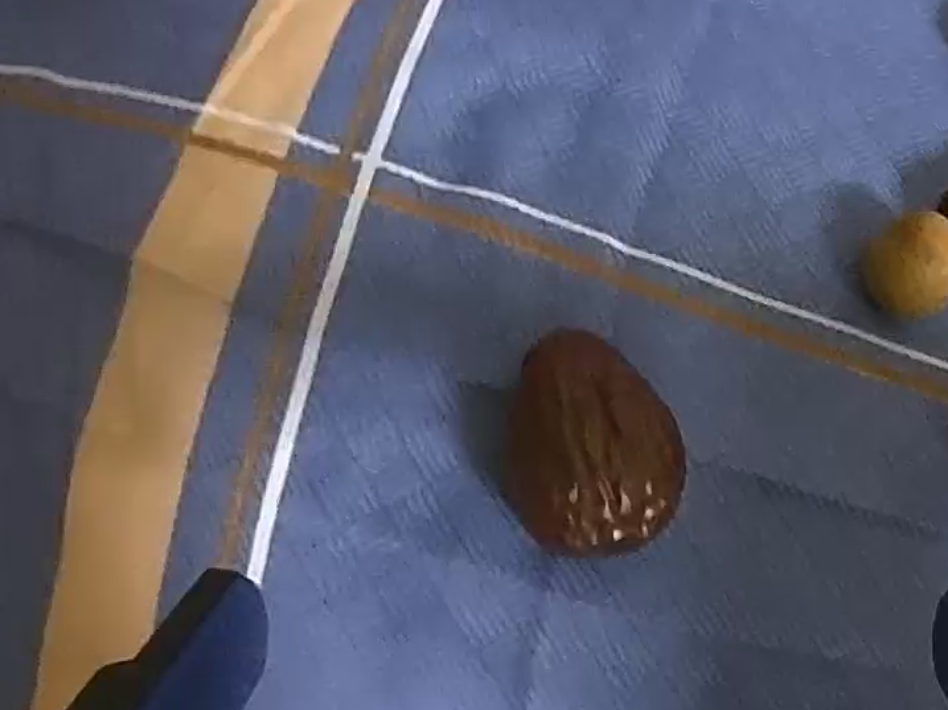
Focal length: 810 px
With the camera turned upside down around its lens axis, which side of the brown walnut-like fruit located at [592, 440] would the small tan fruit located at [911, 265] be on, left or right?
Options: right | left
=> left
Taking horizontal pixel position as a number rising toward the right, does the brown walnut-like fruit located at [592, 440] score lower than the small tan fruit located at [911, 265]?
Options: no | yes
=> yes
